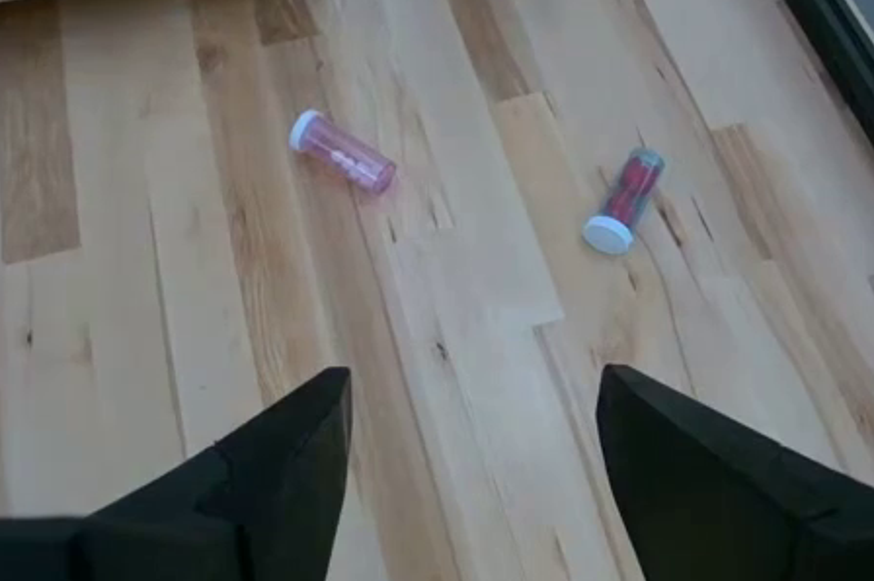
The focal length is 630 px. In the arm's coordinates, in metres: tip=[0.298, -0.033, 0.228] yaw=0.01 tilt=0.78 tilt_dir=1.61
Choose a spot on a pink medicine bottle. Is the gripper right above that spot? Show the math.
Pink medicine bottle: pixel (611, 227)
Spot straight below the gripper: (452, 505)
Offset right in the image: about 0.089 m
Offset up in the image: about 0.145 m
Image right, in the arm's axes = (cos(yaw), sin(yaw)) = (cos(0.01), sin(0.01)) = (1.000, 0.010)
Image up, in the arm's axes = (-sin(yaw), cos(yaw)) = (-0.010, 1.000)
Move = offset right * image right + offset up * image up = 0.089 * (1.000, 0.010) + 0.145 * (-0.010, 1.000) = (0.088, 0.146) m
New position = tip + move = (0.298, -0.033) + (0.088, 0.146) = (0.386, 0.113) m
Distance to move = sqrt(0.088^2 + 0.146^2) = 0.170 m
Lined up (within 0.02 m)? 0.170 >= 0.02, so no
